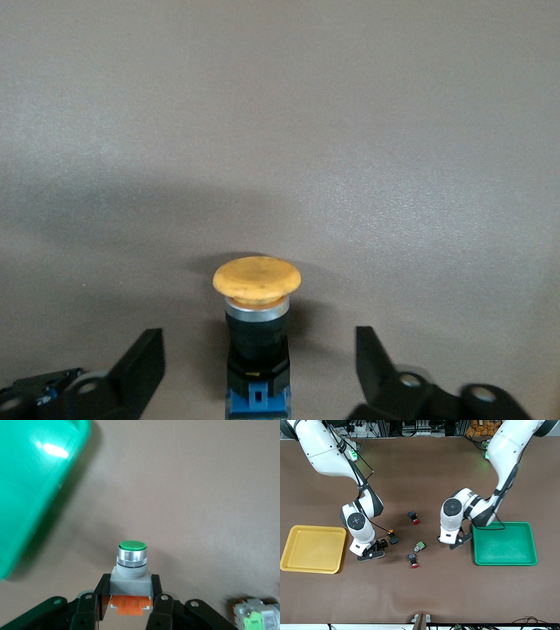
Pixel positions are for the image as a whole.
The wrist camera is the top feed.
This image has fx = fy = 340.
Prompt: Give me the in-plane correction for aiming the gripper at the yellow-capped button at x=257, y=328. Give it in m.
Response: For a straight-on approach to the yellow-capped button at x=257, y=328, shift the end effector 0.000 m to the left and 0.013 m up.

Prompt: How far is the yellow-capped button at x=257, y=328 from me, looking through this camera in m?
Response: The distance from the camera to the yellow-capped button at x=257, y=328 comes out to 0.143 m.

